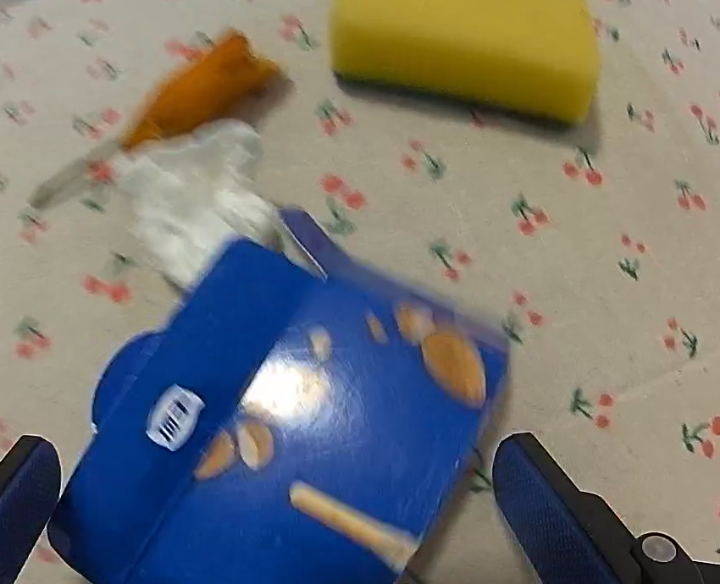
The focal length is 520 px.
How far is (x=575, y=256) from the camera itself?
0.146 metres

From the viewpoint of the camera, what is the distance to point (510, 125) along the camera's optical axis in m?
0.163

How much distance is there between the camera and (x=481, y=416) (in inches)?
4.07

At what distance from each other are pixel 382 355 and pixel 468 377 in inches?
0.73

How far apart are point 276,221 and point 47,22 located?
0.168 m

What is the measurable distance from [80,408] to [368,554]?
8.5cm

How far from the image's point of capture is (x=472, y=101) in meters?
0.166

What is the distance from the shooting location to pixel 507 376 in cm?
13.1

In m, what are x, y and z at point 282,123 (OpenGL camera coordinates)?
(-0.024, 0.054, -0.160)

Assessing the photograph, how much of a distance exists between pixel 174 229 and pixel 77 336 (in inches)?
1.71

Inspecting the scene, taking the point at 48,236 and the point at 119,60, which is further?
the point at 119,60

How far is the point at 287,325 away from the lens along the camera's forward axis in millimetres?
111

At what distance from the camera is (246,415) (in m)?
0.103

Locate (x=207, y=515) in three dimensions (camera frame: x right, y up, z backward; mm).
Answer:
(-30, -46, -95)

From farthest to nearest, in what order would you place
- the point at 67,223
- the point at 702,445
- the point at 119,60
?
the point at 119,60 → the point at 67,223 → the point at 702,445

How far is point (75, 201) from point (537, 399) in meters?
0.150

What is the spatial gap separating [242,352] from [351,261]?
42 mm

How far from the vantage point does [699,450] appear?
0.405ft

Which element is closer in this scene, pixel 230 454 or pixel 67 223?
pixel 230 454

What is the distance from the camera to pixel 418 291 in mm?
140

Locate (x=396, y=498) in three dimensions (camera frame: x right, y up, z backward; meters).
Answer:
(0.008, -0.040, -0.097)

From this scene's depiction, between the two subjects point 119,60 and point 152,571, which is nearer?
point 152,571

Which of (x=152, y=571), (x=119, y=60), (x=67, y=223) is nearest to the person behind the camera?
(x=152, y=571)
